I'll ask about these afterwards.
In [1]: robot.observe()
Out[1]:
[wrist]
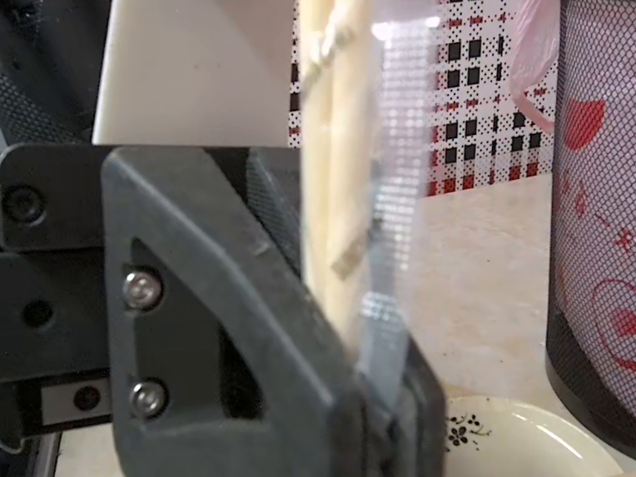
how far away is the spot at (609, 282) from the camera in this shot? 33.7cm.
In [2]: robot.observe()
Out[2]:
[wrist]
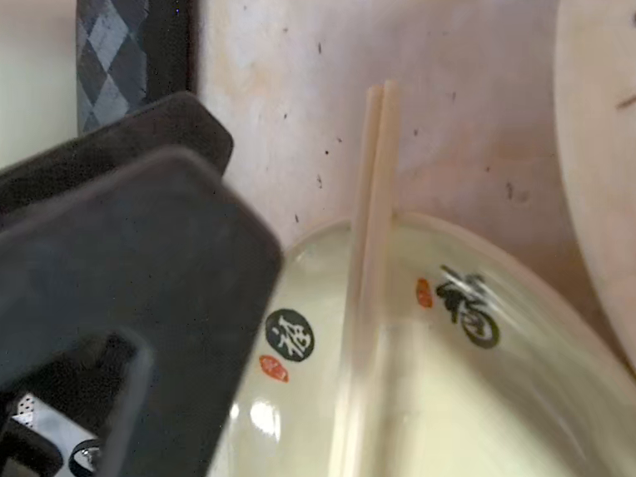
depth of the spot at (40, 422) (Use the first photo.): 13.5cm.
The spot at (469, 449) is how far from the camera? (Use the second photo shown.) 12.6cm.
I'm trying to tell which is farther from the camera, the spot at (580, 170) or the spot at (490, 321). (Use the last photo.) The spot at (490, 321).
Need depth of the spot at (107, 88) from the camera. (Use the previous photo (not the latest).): 13.6cm.
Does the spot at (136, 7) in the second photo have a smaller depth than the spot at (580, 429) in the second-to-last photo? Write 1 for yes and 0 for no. 1
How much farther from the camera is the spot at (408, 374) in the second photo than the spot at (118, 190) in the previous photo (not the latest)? 2.7cm.
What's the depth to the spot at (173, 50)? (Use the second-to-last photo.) 13.4cm.
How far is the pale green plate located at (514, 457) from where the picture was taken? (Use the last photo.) 11.6cm.
